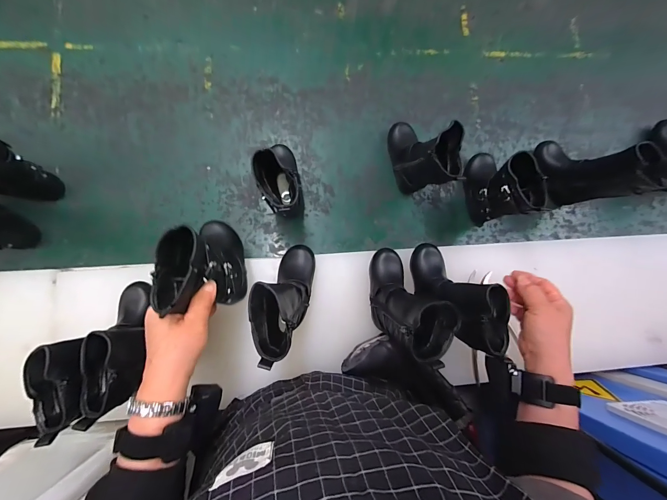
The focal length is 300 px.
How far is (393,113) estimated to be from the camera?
0.620 meters

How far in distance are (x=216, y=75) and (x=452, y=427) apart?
682 millimetres

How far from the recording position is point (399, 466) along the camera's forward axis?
0.213 meters

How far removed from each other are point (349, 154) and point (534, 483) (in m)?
0.554

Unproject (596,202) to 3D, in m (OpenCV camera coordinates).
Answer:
(0.574, -0.104, 0.665)

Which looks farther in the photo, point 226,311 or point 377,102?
point 377,102

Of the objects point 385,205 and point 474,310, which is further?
point 385,205

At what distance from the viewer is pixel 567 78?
68.9 centimetres

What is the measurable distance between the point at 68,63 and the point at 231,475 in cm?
75.0

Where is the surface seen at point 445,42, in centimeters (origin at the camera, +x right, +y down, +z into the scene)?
(24.0, -44.6, 65.0)

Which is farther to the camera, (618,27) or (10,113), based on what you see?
(618,27)

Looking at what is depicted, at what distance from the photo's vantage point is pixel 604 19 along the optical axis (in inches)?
27.59

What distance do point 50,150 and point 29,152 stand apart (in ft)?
0.106

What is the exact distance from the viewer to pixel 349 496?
7.49 inches

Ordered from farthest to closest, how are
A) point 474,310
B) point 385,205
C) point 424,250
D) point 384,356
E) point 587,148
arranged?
point 587,148 → point 385,205 → point 424,250 → point 384,356 → point 474,310

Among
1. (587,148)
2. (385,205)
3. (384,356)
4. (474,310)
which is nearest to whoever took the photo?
(474,310)

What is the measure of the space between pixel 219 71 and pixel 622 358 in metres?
1.001

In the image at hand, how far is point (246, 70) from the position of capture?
59.6cm

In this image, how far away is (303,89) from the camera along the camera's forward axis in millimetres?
605

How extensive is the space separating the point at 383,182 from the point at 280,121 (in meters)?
0.235

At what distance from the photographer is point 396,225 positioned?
1.983ft

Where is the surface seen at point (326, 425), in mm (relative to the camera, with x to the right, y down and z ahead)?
(-6, 154, 267)

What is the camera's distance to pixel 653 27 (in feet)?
2.316
